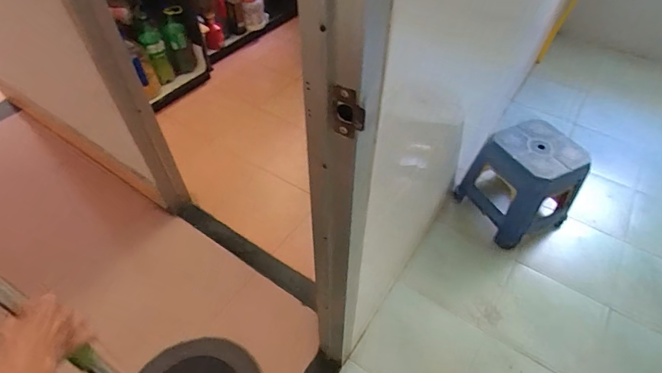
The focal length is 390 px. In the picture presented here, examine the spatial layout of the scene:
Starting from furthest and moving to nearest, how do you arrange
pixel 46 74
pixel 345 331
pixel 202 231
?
pixel 46 74, pixel 202 231, pixel 345 331

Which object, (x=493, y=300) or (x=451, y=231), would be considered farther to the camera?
(x=451, y=231)

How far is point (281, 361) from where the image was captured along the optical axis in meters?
1.11

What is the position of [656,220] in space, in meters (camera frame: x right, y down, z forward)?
(1.247, 0.130, 1.475)

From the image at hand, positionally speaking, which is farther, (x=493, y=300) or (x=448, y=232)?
(x=448, y=232)

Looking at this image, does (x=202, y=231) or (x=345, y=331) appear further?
(x=202, y=231)

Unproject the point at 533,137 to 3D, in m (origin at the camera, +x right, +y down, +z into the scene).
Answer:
(0.671, -0.163, 1.278)

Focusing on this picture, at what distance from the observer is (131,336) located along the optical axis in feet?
3.64

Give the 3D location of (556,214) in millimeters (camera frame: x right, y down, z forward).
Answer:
(815, 101, 1394)

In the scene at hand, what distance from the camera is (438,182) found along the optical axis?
4.816ft

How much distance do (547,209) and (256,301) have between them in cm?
110.3

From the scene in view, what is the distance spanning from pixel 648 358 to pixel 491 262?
0.48 metres

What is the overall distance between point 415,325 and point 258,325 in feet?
1.61

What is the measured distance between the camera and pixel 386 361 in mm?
1153

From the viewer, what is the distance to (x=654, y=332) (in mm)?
1172

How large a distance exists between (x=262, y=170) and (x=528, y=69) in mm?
1403

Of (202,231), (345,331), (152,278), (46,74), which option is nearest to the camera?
(345,331)

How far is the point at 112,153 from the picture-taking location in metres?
1.47

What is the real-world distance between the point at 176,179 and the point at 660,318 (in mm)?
1632

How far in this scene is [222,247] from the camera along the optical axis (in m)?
1.37

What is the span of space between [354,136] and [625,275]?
1.36 meters

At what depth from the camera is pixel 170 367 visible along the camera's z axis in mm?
1082

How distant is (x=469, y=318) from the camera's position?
122.4cm
